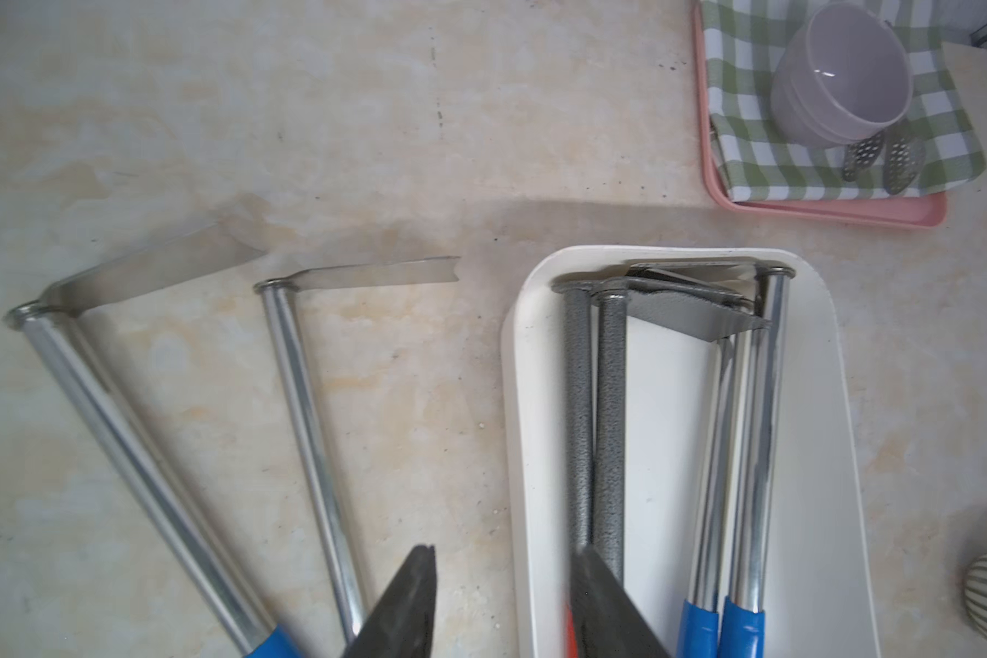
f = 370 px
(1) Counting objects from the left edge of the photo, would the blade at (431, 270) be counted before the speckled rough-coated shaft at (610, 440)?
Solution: yes
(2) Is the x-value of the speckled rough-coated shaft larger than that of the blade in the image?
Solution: yes
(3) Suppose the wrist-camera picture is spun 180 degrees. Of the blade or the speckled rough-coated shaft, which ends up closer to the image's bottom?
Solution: the blade
